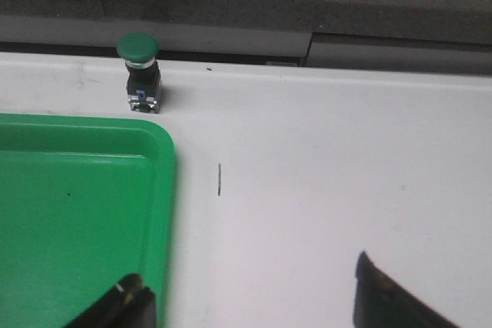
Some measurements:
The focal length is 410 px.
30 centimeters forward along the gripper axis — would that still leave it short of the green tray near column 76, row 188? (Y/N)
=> N
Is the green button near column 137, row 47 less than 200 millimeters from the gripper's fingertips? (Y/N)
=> N
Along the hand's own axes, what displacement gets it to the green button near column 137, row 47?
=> Left by 0.105 meters / up by 0.060 meters / forward by 0.303 meters
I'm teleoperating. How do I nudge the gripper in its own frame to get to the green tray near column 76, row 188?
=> Left by 0.159 meters / down by 0.060 meters / forward by 0.253 meters
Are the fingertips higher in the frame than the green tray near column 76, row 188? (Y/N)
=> N
